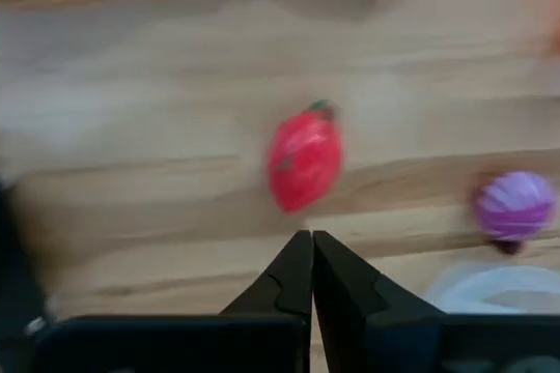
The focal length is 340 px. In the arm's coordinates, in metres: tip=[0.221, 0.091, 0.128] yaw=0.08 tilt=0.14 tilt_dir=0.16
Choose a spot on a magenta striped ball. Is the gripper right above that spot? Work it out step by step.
Magenta striped ball: at (515, 203)
Going straight down, the gripper lands at: (280, 164)
Gap right in the picture ≈ 0.178 m
Gap up in the picture ≈ -0.039 m
Picture right, in the arm's axes = (cos(yaw), sin(yaw)) = (cos(0.08), sin(0.08)) = (0.997, 0.080)
Picture up, in the arm's axes = (-sin(yaw), cos(yaw)) = (-0.080, 0.997)
Move = gap right · picture right + gap up · picture up = 0.178 · (0.997, 0.080) + (-0.039) · (-0.080, 0.997) = (0.181, -0.025) m
Goal = tip + move = (0.221, 0.091) + (0.181, -0.025) = (0.402, 0.066) m
Length of the move = √(0.181² + (-0.025)²) = 0.183 m
Lined up (within 0.02 m)? 0.183 ≥ 0.02, so no
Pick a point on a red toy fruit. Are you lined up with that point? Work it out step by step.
Red toy fruit: at (306, 148)
Going straight down, the gripper lands at: (280, 164)
Gap right in the picture ≈ 0.016 m
Gap up in the picture ≈ 0.010 m
Picture right, in the arm's axes = (cos(yaw), sin(yaw)) = (cos(0.08), sin(0.08)) = (0.997, 0.080)
Picture up, in the arm's axes = (-sin(yaw), cos(yaw)) = (-0.080, 0.997)
Move = gap right · picture right + gap up · picture up = 0.016 · (0.997, 0.080) + 0.010 · (-0.080, 0.997) = (0.015, 0.011) m
Goal = tip + move = (0.221, 0.091) + (0.015, 0.011) = (0.236, 0.102) m
Length of the move = √(0.015² + 0.011²) = 0.019 m
Lined up (within 0.02 m)? 0.019 < 0.02, so yes
